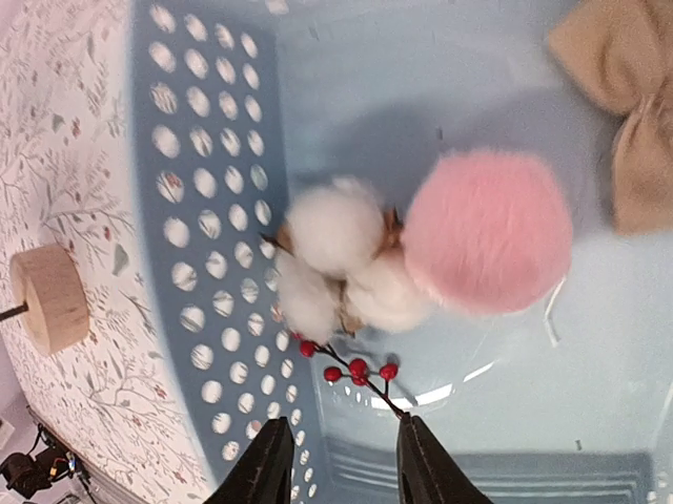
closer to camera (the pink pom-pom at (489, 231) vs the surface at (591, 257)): pink pom-pom at (489, 231)
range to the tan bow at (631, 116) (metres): 0.089
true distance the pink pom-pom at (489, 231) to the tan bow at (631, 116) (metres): 0.071
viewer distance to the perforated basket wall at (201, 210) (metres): 0.119
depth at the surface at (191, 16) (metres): 0.106
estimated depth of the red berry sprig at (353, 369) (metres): 0.154
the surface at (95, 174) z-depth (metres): 0.235
